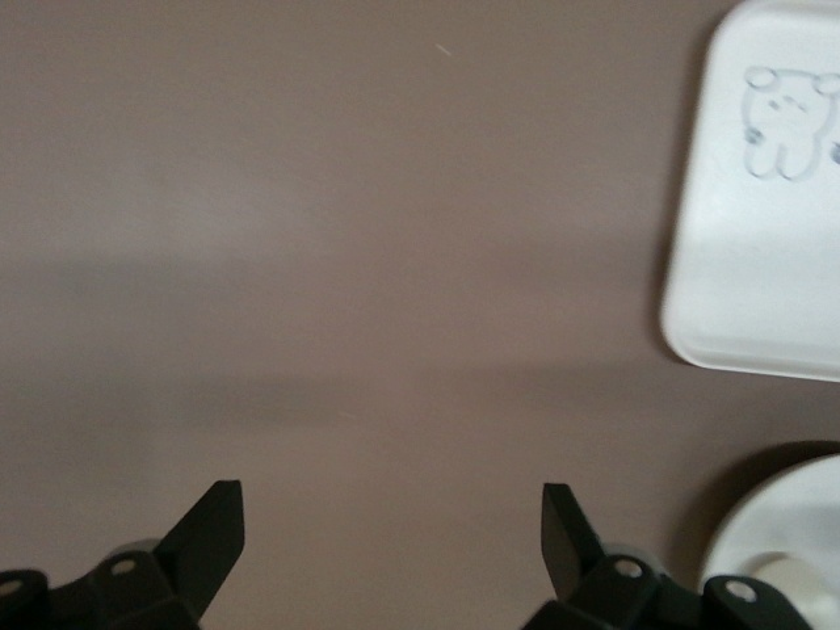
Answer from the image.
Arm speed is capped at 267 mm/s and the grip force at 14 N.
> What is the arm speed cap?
The arm speed is capped at 267 mm/s.
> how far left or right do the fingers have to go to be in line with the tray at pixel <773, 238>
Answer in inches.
right: 9.0 inches
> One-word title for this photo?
Tabletop
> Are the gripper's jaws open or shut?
The gripper's jaws are open.
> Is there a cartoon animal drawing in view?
Yes, at the upper right.
